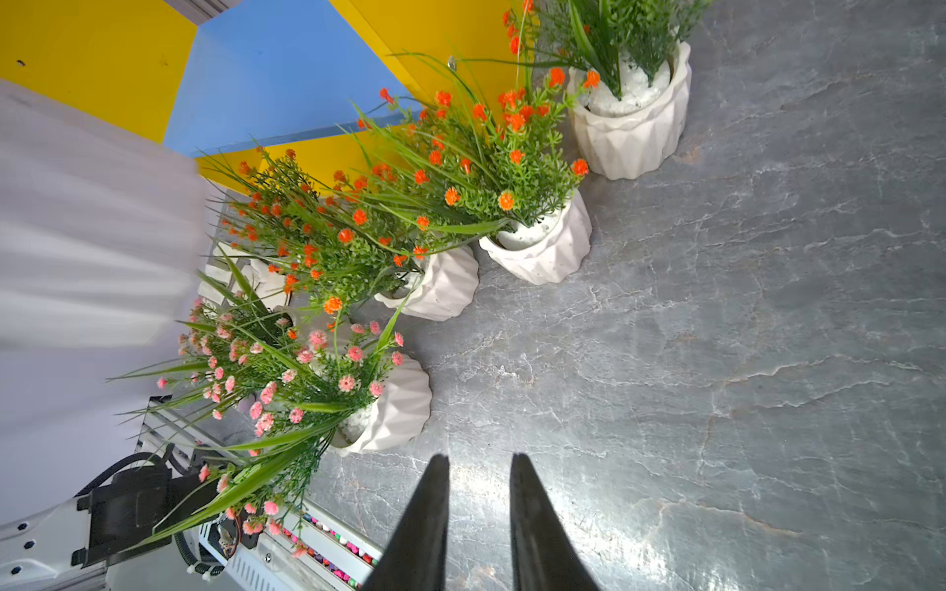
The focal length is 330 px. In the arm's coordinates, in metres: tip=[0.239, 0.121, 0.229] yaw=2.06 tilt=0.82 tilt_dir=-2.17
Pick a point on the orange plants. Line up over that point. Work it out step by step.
Orange plants: pixel (538, 246)
Where the gripper would land: (589, 411)
Gap right in the image ≈ -0.017 m
Gap up in the image ≈ 0.115 m
Image right, in the arm's axes = (cos(yaw), sin(yaw)) = (cos(2.06), sin(2.06)) = (-0.470, 0.883)
Image up, in the arm's axes = (-sin(yaw), cos(yaw)) = (-0.883, -0.470)
Move = gap right × image right + gap up × image up = -0.017 × (-0.470, 0.883) + 0.115 × (-0.883, -0.470) = (-0.094, -0.069) m
Goal = tip + move = (0.239, 0.121) + (-0.094, -0.069) = (0.145, 0.052) m
Length of the move = √((-0.094)² + (-0.069)²) = 0.117 m
Lined up to begin with (within 0.02 m)? 0.117 ≥ 0.02, so no
